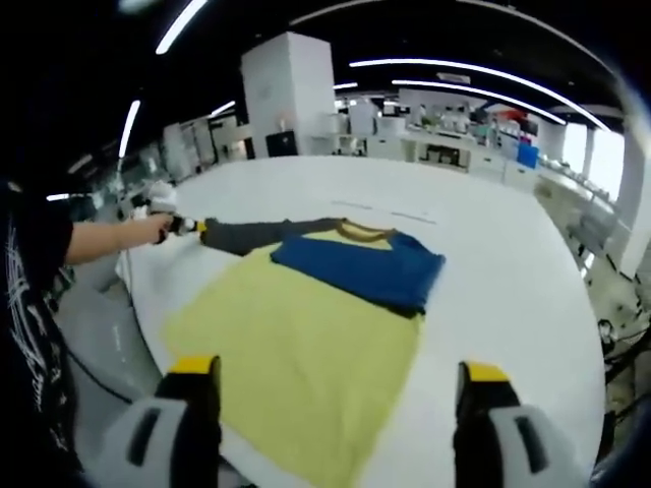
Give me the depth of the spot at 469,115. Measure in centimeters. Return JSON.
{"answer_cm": 359.4}
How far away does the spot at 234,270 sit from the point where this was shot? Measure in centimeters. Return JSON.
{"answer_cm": 37.4}
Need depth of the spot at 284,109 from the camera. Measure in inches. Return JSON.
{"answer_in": 95.7}
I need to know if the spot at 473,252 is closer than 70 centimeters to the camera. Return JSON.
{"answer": true}
